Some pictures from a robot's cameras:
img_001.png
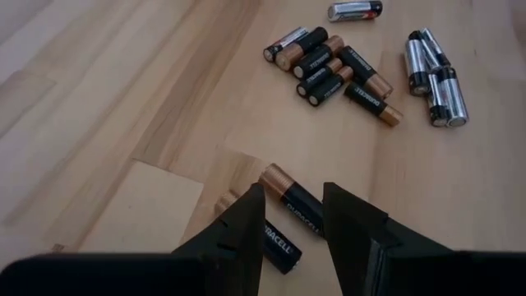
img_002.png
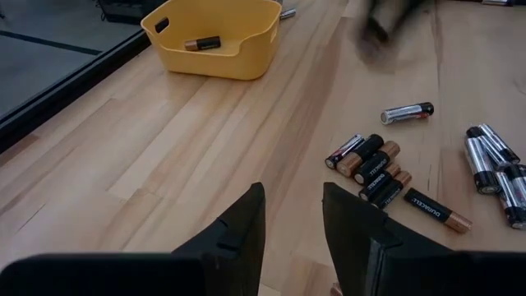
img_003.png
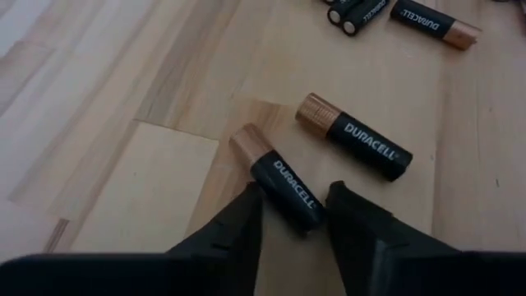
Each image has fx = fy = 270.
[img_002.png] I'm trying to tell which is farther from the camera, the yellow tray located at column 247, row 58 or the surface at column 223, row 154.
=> The yellow tray located at column 247, row 58
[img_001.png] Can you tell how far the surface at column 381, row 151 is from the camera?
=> 6.9 in
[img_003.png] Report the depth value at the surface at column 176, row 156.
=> 4.4 in
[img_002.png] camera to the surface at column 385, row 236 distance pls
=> 2.5 in
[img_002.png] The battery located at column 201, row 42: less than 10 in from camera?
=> No
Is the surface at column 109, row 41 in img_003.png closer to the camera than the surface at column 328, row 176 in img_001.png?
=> Yes
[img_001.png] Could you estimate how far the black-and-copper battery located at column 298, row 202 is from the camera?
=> 5.5 in
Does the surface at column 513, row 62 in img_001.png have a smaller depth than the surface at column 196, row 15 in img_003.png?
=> No
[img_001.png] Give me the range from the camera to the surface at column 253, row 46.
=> 8.1 in
